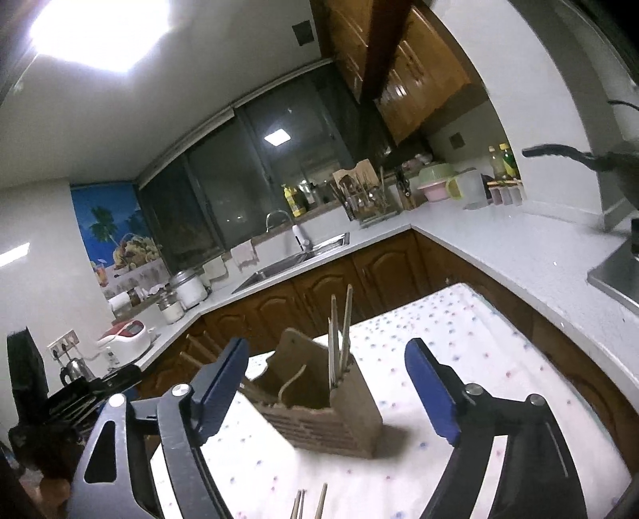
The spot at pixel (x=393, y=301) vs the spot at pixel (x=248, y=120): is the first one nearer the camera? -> yep
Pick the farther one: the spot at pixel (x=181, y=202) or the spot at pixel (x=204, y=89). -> spot at pixel (x=181, y=202)
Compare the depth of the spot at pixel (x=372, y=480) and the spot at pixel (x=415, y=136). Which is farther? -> spot at pixel (x=415, y=136)
